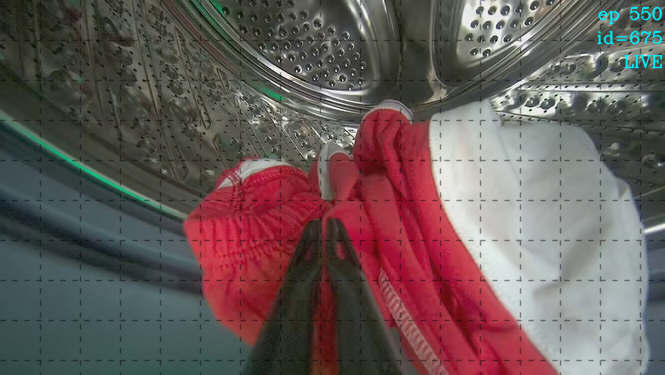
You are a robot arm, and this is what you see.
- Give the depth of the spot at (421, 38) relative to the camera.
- The spot at (421, 38) lies at roughly 29.3 centimetres from the camera.
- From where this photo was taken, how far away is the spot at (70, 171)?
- Measured from the camera, the spot at (70, 171) is 9.5 centimetres away.
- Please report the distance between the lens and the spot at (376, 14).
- In this image, the depth of the spot at (376, 14) is roughly 28.6 centimetres.
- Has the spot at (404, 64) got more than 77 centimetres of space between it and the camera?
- No.
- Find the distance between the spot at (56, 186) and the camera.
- The picture puts the spot at (56, 186) at a depth of 8.8 centimetres.
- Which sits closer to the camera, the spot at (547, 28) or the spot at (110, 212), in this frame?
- From the camera's viewpoint, the closer of the spot at (547, 28) and the spot at (110, 212) is the spot at (110, 212).
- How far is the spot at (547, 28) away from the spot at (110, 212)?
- Measured in 3D, the distance from the spot at (547, 28) to the spot at (110, 212) is 38.7 centimetres.
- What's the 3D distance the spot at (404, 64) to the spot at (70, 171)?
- Going straight from the spot at (404, 64) to the spot at (70, 171) covers 33.1 centimetres.
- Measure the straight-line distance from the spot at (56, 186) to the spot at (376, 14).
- A string stretched from the spot at (56, 186) to the spot at (376, 14) would measure 31.6 centimetres.
